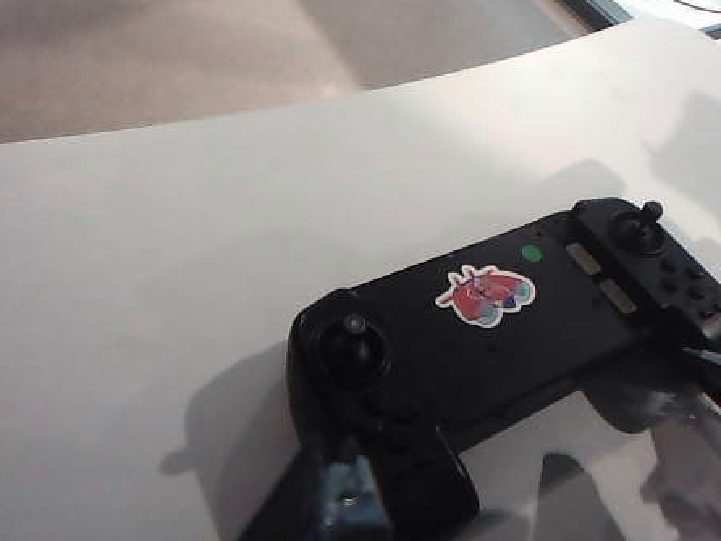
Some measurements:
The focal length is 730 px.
Operator: Does the width of the cartoon sticker exceed 80 mm?
Robot: no
Operator: Give me the range from the camera to the cartoon sticker.
Robot: Roughly 353 mm from the viewpoint.
